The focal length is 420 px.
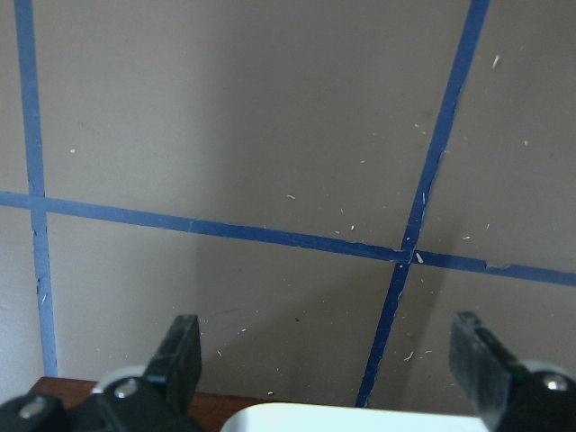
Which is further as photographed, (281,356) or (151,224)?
(281,356)

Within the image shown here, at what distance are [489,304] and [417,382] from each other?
81mm

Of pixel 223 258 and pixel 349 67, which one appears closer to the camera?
pixel 349 67

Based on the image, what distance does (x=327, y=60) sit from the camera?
0.23 m

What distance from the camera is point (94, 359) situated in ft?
1.03

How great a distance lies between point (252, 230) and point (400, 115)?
11.5 cm

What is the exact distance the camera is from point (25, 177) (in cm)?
26.1

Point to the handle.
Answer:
(342, 419)

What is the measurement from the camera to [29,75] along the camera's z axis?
0.782 feet

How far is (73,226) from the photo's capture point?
0.27 m

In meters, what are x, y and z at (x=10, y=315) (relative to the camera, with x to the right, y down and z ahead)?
(-0.204, 0.072, 0.300)

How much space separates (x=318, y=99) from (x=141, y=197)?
4.93 inches

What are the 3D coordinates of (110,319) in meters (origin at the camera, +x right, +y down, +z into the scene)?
(-0.132, 0.074, 0.299)

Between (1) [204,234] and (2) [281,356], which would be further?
(2) [281,356]

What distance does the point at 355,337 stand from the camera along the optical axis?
0.990 feet

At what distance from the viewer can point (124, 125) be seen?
248 mm

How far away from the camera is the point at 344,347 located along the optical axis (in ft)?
1.00

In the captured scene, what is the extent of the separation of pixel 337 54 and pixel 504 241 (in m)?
0.16
